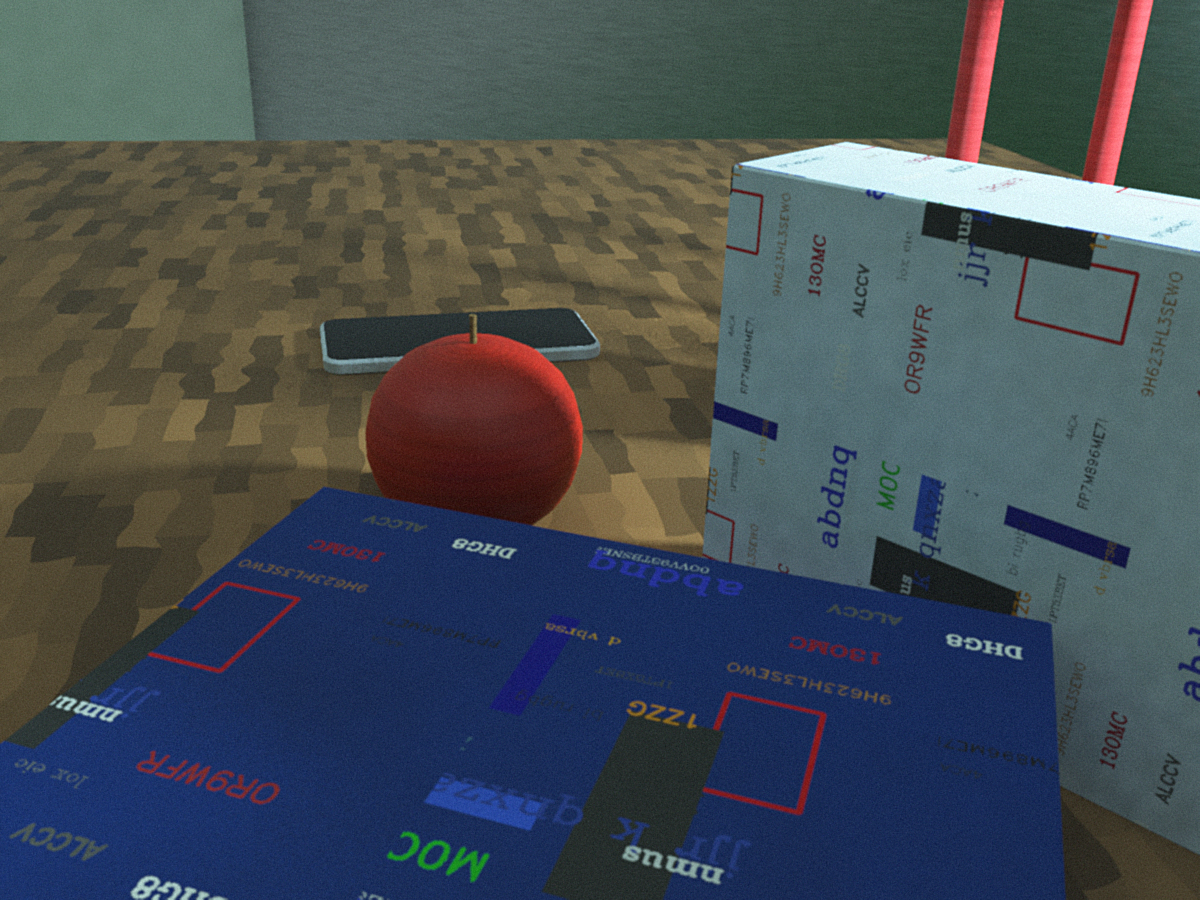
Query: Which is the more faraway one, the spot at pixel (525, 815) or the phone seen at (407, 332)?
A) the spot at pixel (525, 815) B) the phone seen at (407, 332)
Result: B
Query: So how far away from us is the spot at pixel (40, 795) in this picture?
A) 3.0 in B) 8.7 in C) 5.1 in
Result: B
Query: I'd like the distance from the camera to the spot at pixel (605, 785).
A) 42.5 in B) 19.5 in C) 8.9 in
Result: C
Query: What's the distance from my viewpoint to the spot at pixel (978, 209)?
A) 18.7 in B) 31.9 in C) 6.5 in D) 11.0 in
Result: D
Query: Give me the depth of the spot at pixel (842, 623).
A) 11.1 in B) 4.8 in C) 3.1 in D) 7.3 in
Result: A
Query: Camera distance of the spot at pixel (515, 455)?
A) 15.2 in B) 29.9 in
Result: A
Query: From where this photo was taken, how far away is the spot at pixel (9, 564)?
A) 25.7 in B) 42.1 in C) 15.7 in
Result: C
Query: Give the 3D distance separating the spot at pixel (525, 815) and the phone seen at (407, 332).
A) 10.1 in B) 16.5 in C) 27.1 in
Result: B
